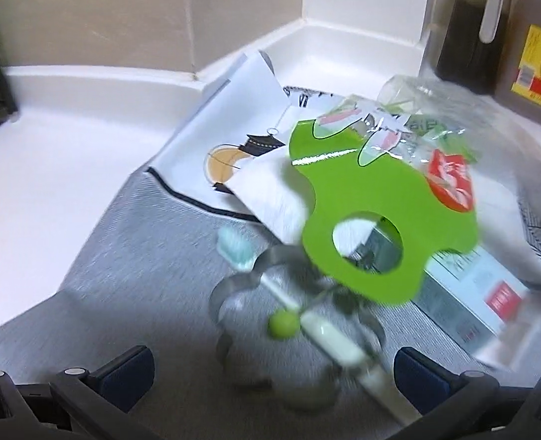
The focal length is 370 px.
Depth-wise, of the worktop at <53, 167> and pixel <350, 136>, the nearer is pixel <350, 136>.
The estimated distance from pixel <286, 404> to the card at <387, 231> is 9.7 cm.
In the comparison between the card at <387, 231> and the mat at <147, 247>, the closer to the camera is the card.
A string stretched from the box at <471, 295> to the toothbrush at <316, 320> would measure 7.9 cm.
